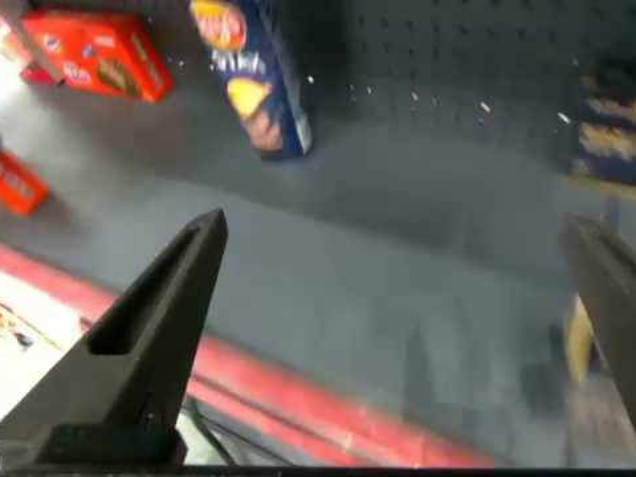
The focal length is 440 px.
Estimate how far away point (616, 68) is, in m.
0.351
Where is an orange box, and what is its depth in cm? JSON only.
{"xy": [94, 44], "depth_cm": 53.1}
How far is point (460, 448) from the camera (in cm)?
29.8
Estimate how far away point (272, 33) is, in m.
0.361
